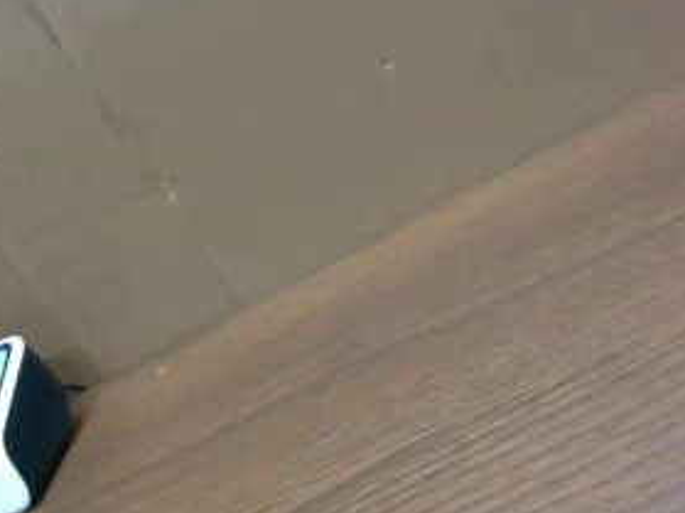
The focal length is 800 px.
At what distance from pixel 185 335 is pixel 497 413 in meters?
0.351

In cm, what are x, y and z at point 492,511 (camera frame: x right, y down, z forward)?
(6.3, 10.9, 34.3)

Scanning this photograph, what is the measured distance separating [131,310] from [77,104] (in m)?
0.180

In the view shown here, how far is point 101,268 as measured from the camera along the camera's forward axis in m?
0.648

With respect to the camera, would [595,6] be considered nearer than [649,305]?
No

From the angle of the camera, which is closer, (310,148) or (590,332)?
(590,332)

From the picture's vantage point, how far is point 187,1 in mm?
559

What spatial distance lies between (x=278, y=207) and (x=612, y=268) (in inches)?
10.61

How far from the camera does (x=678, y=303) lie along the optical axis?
0.397 meters

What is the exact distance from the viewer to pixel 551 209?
534 millimetres

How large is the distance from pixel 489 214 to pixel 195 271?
23.9cm

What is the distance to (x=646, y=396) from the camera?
35.5 cm

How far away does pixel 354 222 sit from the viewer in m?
0.633

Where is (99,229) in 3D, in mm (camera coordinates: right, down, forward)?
(-198, -22, 632)

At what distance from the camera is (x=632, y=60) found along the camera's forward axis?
58.6 cm

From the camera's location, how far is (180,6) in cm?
55.9

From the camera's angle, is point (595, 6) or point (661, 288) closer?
point (661, 288)

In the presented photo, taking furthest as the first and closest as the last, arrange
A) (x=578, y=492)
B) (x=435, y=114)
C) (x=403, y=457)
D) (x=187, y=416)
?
(x=435, y=114) → (x=187, y=416) → (x=403, y=457) → (x=578, y=492)

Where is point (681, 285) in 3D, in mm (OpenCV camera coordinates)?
(162, 15, 406)

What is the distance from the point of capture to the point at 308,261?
0.647 m

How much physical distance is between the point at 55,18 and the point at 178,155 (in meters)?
0.132

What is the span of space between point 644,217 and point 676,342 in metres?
0.119

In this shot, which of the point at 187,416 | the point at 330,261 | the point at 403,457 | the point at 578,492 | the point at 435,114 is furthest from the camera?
the point at 330,261
